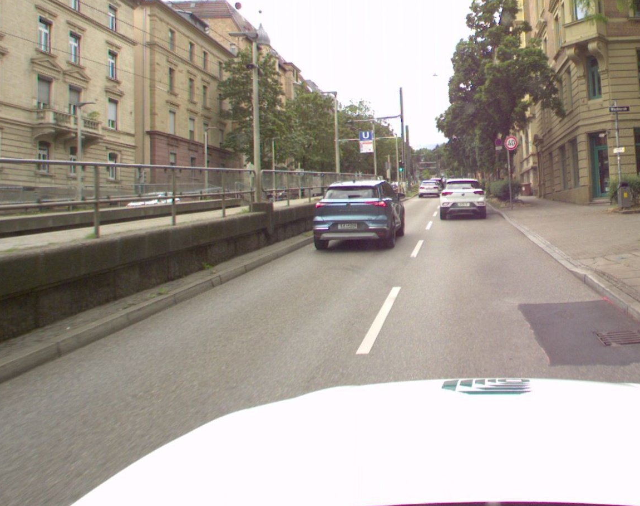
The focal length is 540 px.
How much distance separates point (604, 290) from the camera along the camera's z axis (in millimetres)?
6214

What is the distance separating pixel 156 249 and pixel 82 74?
111 ft

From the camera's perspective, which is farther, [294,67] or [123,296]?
[294,67]

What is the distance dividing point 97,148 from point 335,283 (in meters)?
35.1

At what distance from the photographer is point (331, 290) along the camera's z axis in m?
8.01

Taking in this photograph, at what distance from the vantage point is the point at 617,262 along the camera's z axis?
310 inches

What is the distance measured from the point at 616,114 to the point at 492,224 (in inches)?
331

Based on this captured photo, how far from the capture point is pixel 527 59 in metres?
21.7

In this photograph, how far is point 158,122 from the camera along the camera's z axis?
153 ft

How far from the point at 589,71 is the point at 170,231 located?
19409mm

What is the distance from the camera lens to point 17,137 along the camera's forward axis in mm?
33829

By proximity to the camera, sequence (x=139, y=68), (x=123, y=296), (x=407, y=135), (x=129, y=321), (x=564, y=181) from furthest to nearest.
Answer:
(x=407, y=135)
(x=139, y=68)
(x=564, y=181)
(x=123, y=296)
(x=129, y=321)

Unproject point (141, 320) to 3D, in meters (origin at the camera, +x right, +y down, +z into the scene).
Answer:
(-1.84, 0.69, 7.07)

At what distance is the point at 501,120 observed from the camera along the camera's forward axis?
2428 cm

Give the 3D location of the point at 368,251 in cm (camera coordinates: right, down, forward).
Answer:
(114, -3, 1216)

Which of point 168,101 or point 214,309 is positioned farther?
point 168,101

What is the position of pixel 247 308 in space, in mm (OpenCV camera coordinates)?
(-765, 636, 7260)

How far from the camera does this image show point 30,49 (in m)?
34.3

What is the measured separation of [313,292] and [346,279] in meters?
1.16

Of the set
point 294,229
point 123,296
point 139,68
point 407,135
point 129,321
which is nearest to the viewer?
point 129,321

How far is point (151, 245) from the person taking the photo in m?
8.25

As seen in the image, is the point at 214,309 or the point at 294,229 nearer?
the point at 214,309

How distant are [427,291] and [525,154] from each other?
35743 millimetres
